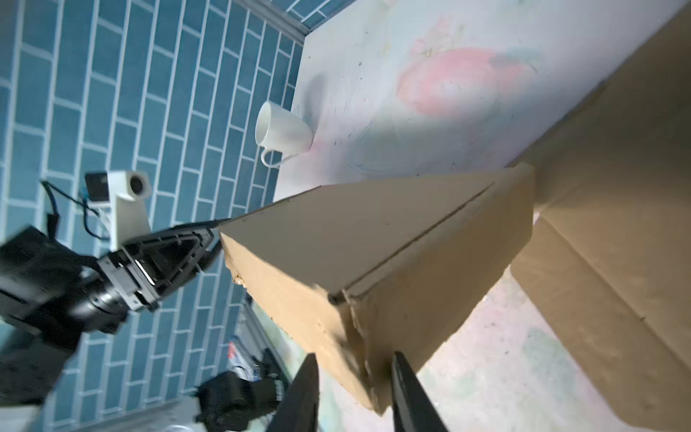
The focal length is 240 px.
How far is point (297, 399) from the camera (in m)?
0.071
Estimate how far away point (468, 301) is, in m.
0.128
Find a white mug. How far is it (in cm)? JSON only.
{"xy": [284, 134], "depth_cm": 49.2}
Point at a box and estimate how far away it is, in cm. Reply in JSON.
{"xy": [382, 285], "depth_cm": 8.0}
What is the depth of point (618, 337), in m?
0.172
